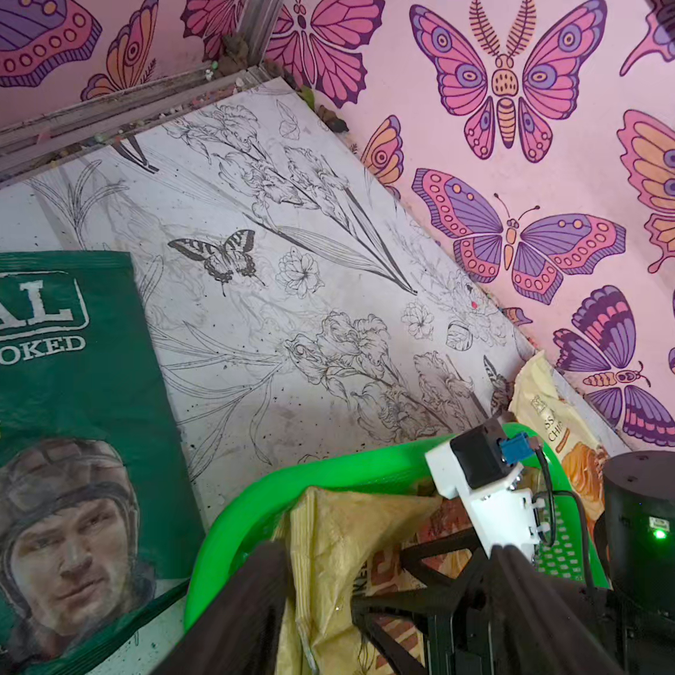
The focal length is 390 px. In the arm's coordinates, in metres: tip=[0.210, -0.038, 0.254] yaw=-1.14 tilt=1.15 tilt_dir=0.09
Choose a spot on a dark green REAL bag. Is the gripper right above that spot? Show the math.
Dark green REAL bag: pixel (2, 424)
Where the gripper would land: (172, 593)
Error right in the picture: about -0.117 m
Error up in the picture: about 0.079 m
Picture right, in the arm's axes = (cos(yaw), sin(yaw)) = (cos(-1.14), sin(-1.14)) = (0.418, -0.909)
Picture up, in the arm's axes = (-sin(yaw), cos(yaw)) = (0.909, 0.418)
Move = error right * picture right + error up * picture up = -0.117 * (0.418, -0.909) + 0.079 * (0.909, 0.418) = (0.023, 0.139) m
Target = tip + move = (0.210, -0.038) + (0.023, 0.139) = (0.233, 0.101) m
Length of the move = sqrt(0.023^2 + 0.139^2) = 0.141 m
Lined up (within 0.02 m)? 0.141 >= 0.02, so no
